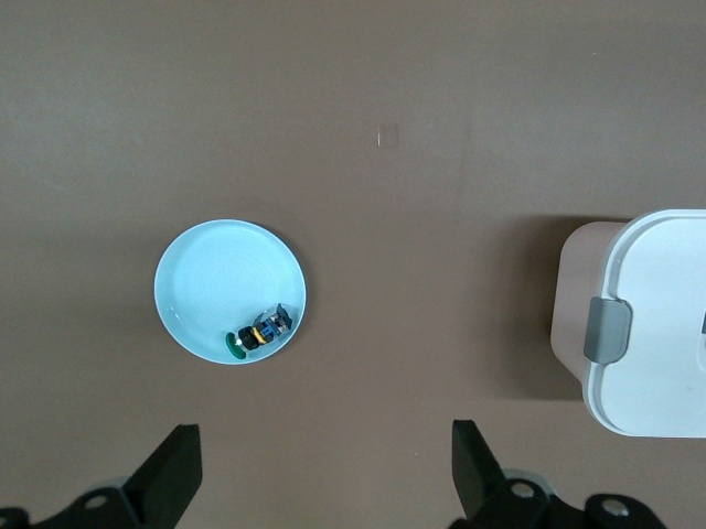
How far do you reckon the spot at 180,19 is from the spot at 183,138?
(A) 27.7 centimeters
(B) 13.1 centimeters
B
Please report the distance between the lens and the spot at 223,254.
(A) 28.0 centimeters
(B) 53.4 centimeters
B
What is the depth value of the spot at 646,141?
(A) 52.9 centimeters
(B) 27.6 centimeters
A
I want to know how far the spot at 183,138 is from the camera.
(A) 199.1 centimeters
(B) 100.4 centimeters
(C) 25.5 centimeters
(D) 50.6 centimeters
D
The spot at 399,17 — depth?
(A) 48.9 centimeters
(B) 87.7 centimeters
A
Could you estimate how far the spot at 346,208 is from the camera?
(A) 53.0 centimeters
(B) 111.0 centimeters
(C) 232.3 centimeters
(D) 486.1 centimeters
A
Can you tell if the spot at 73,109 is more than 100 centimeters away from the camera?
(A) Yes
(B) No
B
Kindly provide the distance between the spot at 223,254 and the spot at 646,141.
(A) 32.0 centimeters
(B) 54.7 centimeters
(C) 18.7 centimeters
B
